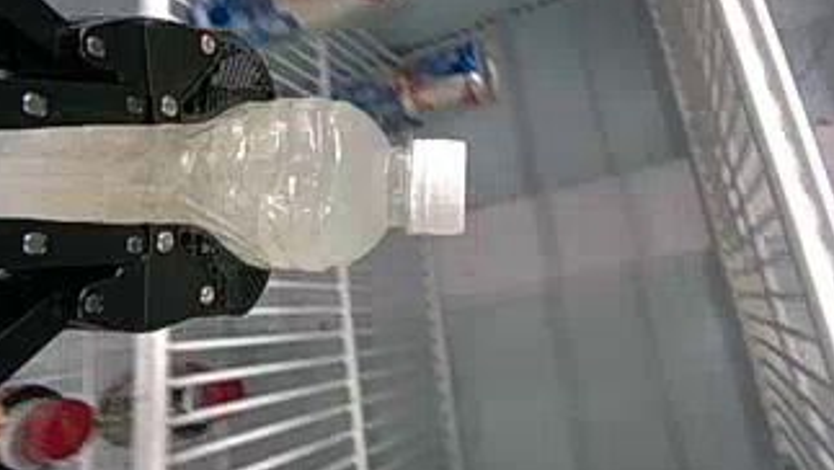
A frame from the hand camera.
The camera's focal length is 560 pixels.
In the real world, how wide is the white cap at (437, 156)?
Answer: 0.6 inches
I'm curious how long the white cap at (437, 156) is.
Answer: 1.1 inches
